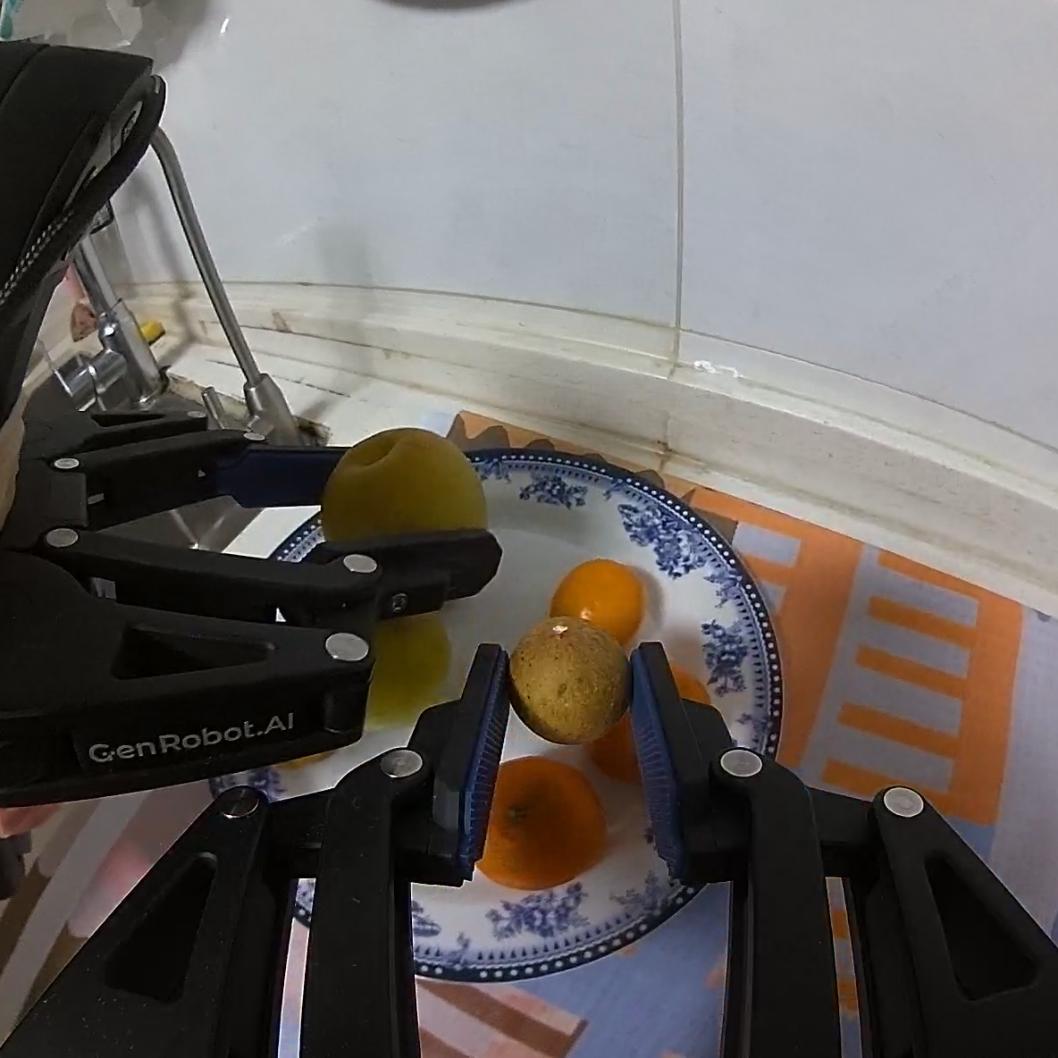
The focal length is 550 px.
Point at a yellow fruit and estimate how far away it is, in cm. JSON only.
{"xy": [567, 668], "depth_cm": 10.6}
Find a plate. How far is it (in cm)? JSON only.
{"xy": [558, 511], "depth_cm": 23.8}
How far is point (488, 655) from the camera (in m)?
0.111
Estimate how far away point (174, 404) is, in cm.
39.9
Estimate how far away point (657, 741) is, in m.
0.084
